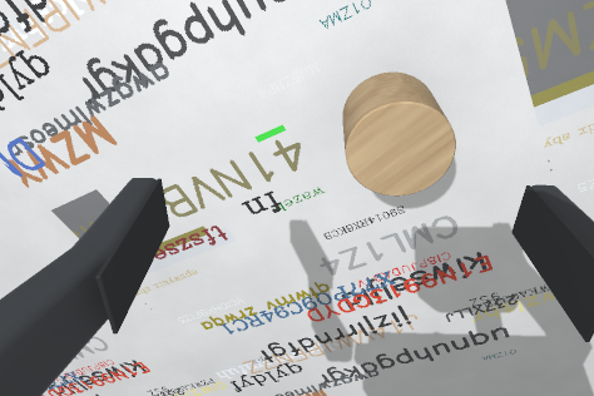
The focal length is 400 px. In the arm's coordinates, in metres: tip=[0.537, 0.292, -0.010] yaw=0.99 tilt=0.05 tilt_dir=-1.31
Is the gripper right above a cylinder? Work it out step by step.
Cylinder: at (396, 135)
Going straight down, the gripper lands at: (335, 90)
Gap right in the picture ≈ 0.024 m
Gap up in the picture ≈ -0.005 m
Picture right, in the arm's axes = (cos(yaw), sin(yaw)) = (cos(0.99), sin(0.99)) = (0.549, 0.836)
Picture up, in the arm's axes = (-sin(yaw), cos(yaw)) = (-0.836, 0.549)
Move = gap right × picture right + gap up × picture up = 0.024 × (0.549, 0.836) + (-0.005) × (-0.836, 0.549) = (0.017, 0.017) m
Goal = tip + move = (0.537, 0.292) + (0.017, 0.017) = (0.554, 0.309) m
Distance to move = √(0.017² + 0.017²) = 0.024 m
Lined up (within 0.02 m)? 0.024 ≥ 0.02, so no
